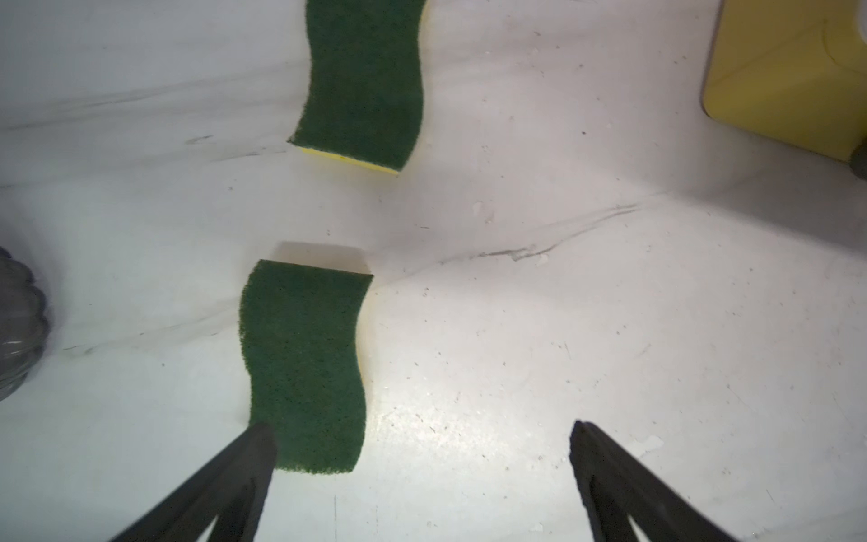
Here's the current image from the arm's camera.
Input: Current distance from fingertips to the green-and-yellow sponge at <305, 362> in metres?
Output: About 0.104 m
